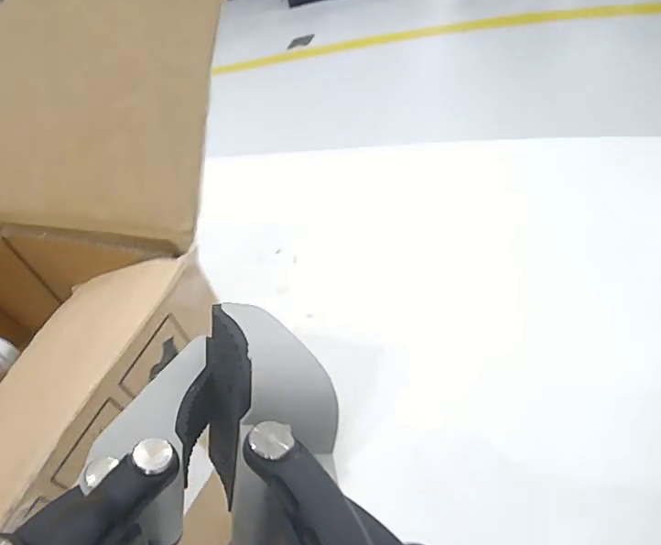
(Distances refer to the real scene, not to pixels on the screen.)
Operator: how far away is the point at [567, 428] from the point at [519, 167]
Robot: 21.7 cm
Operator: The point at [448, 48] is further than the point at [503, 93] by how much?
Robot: 24.6 cm
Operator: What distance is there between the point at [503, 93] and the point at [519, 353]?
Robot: 134.8 cm
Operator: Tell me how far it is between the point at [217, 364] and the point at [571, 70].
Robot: 163.1 cm
